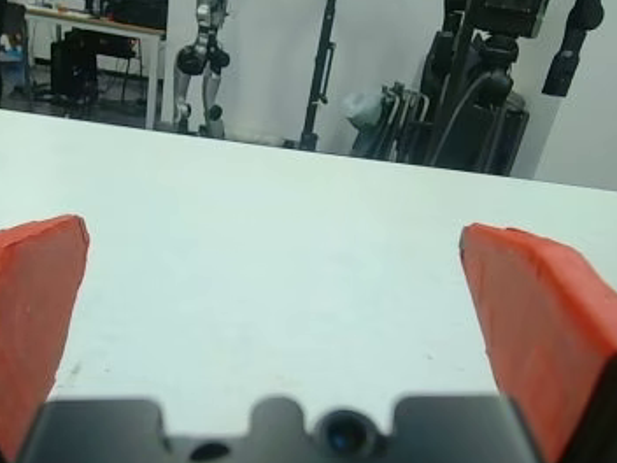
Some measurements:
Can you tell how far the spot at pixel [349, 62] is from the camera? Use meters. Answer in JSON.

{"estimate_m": 2.363}

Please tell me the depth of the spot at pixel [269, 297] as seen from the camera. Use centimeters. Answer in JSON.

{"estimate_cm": 29.8}

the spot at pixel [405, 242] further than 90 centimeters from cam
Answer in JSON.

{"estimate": false}

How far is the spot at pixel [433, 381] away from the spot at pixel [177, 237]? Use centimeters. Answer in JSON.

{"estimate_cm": 19.7}

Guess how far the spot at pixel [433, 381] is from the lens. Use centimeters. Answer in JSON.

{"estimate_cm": 24.8}

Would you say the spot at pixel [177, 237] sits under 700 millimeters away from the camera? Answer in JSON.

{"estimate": true}

